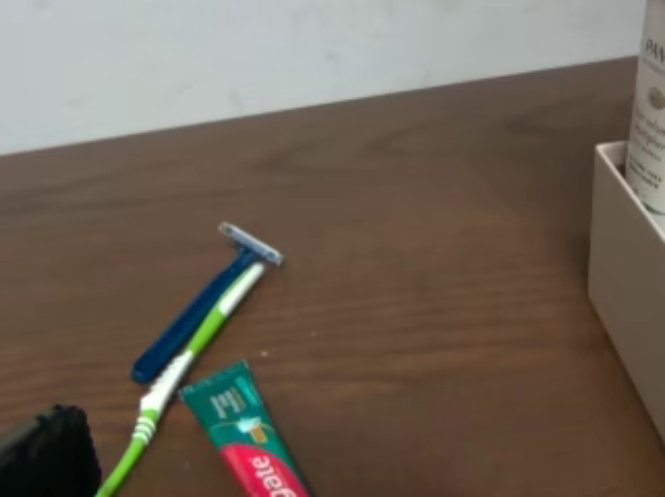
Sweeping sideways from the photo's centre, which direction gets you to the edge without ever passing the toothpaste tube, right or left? Right.
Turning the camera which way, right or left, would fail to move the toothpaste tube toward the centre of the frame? Right.
